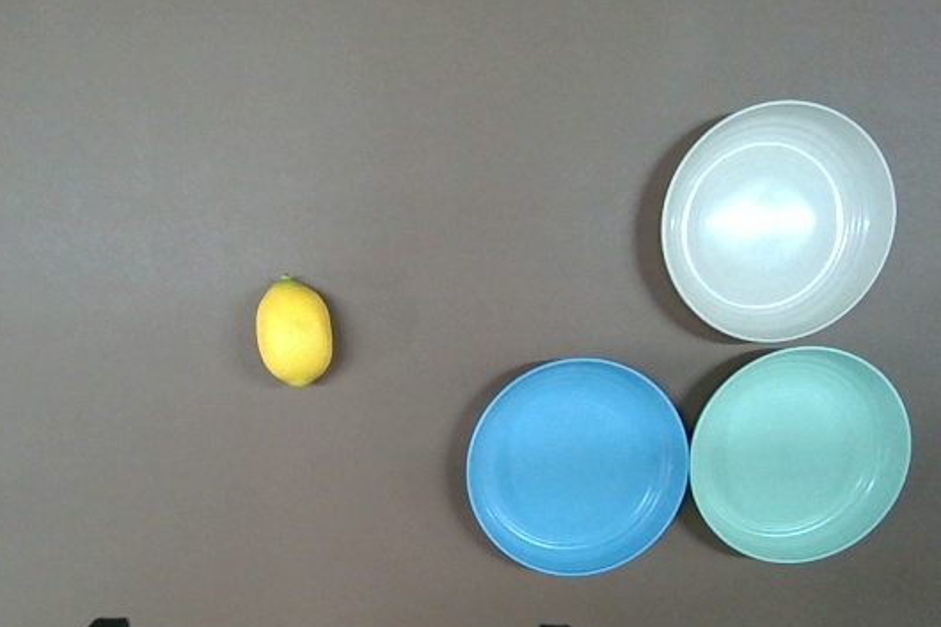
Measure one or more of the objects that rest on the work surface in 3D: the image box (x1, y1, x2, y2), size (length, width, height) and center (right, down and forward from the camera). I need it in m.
1. blue plate: [467, 359, 689, 575], [0.193, 0.193, 0.018], [0.094, 0.141, 0.629] m

